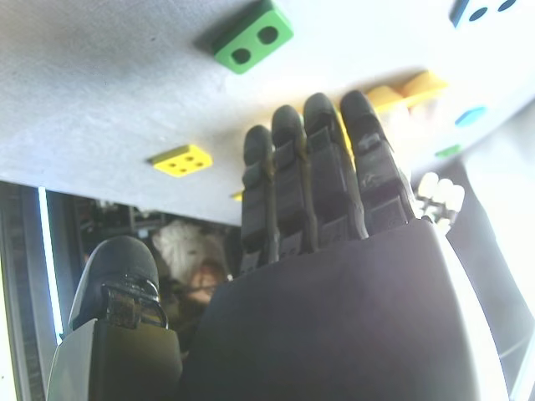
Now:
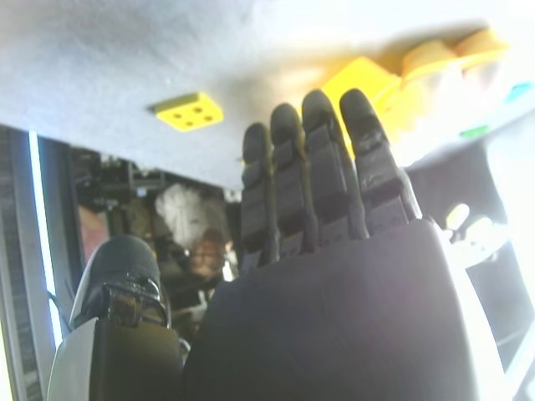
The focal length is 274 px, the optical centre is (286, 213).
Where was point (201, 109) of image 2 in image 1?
[193, 158]
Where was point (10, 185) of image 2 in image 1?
[21, 237]
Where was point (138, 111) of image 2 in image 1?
[138, 164]
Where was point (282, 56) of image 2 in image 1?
[255, 111]
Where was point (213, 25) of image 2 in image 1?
[195, 95]
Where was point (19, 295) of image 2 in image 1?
[30, 340]
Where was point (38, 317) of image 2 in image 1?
[47, 362]
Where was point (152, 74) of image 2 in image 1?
[148, 135]
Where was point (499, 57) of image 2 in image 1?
[438, 94]
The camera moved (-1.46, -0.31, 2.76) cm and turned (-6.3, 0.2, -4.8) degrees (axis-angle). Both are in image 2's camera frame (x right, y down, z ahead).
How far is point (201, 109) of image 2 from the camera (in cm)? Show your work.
Same point in image 1: (193, 158)
Lens distortion: small
Without the rotation = (193, 158) rotated by (6.3, -0.2, 4.8) degrees = (195, 118)
Disparity in y = 118 - 109 = 9 px, too small to triangulate
Depth ~ 21.7 cm
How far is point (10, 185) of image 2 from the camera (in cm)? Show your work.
Same point in image 1: (21, 237)
Lens distortion: too large to triangulate
Depth ~ 33.5 cm
